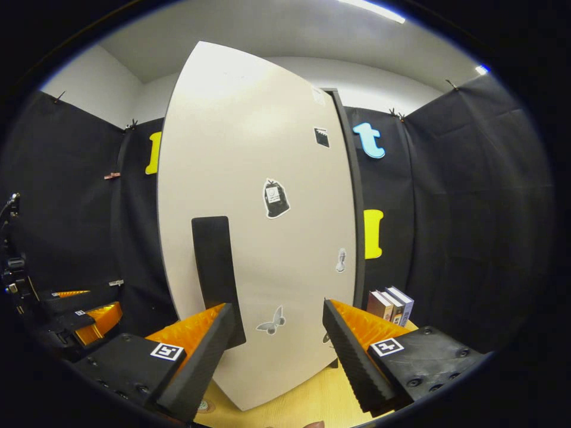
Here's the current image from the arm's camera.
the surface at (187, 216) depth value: 14.8 centimetres
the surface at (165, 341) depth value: 6.9 centimetres
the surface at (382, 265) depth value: 92.4 centimetres
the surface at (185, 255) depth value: 14.2 centimetres
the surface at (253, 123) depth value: 21.0 centimetres
